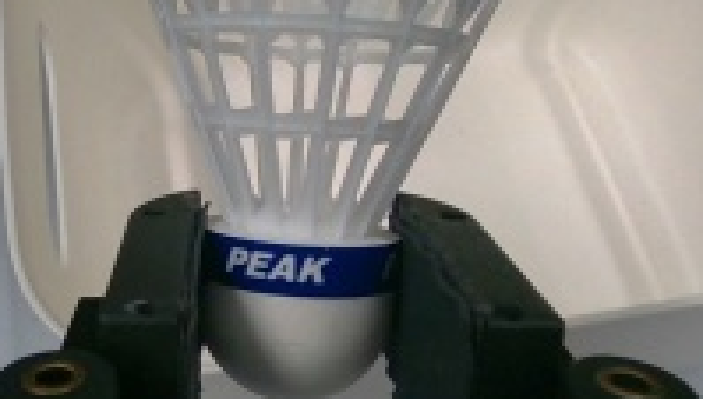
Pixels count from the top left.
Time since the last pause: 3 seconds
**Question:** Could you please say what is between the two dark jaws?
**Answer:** The rounded base of a white shuttlecock is between the two dark jaws.

**Question:** Find the difference in distance from the camera, the surface at column 181, row 111 versus the surface at column 40, row 12. [centimeters]
**Answer:** 11.3 cm.

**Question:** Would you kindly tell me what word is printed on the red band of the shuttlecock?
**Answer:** The band is actually blue rather than red, and the word printed on it is PEAK.

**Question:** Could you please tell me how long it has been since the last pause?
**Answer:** It has been 3 seconds since the last pause.

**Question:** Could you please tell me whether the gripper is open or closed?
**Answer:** The gripper is closed around the object it is holding.

